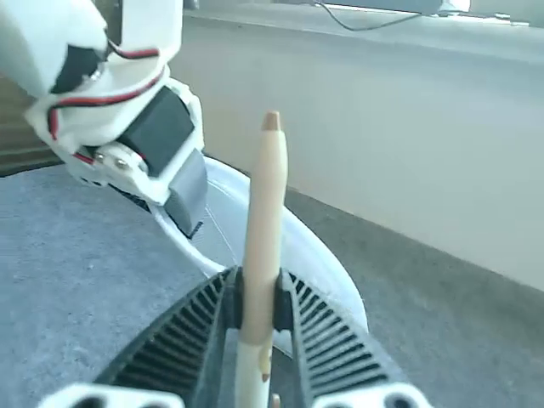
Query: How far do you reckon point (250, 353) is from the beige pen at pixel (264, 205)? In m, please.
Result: 0.049 m
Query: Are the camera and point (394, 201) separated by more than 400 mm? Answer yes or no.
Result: Yes
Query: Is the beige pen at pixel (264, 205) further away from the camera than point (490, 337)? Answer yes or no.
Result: No
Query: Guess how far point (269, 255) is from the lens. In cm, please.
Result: 12.2 cm
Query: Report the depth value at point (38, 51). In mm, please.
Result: 134 mm
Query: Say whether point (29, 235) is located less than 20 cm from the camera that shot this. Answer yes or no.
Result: No
